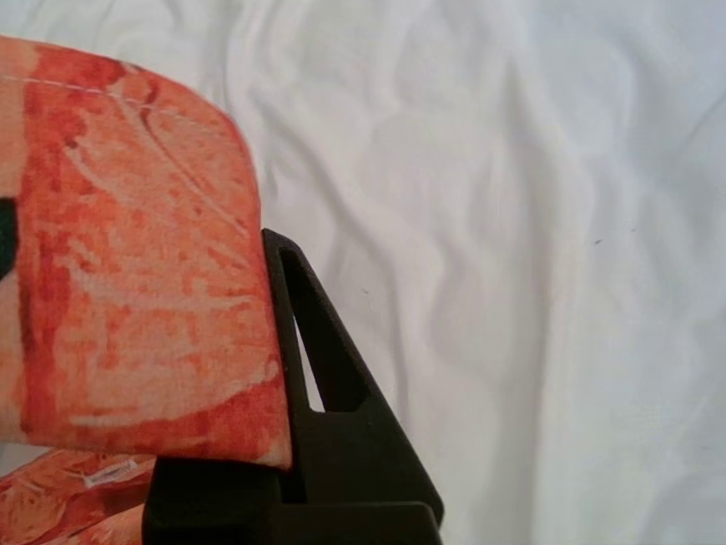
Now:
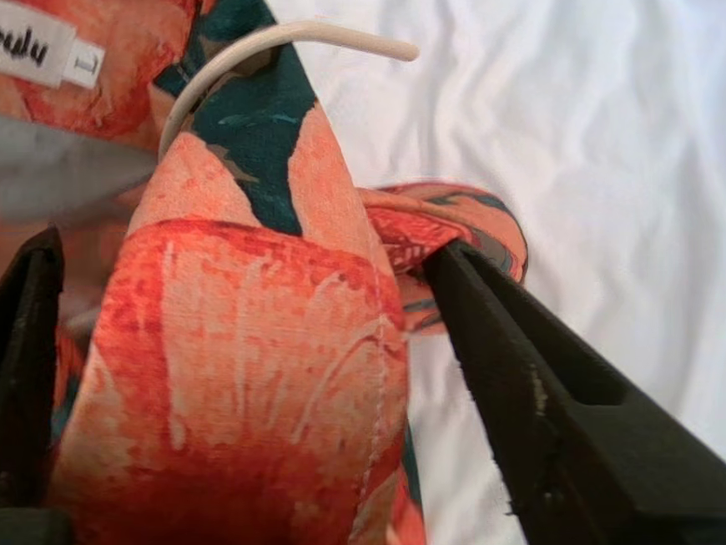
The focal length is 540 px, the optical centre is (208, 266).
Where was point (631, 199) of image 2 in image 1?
[461, 144]
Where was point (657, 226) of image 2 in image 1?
[493, 173]
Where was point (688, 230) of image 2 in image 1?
[526, 174]
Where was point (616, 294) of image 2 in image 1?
[461, 260]
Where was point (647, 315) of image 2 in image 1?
[497, 280]
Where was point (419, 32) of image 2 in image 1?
out of view
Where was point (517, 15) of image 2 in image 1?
out of view
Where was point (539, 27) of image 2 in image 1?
out of view
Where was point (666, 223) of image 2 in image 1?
[502, 168]
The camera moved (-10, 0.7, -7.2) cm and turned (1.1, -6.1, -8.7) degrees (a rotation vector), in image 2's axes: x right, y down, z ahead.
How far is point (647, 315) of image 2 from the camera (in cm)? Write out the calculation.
Same point in image 1: (497, 280)
Lens distortion: too large to triangulate
Depth ≈ 33.7 cm
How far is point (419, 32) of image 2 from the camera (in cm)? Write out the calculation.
Same point in image 1: out of view, so can't triangulate
Depth ≈ 39.6 cm
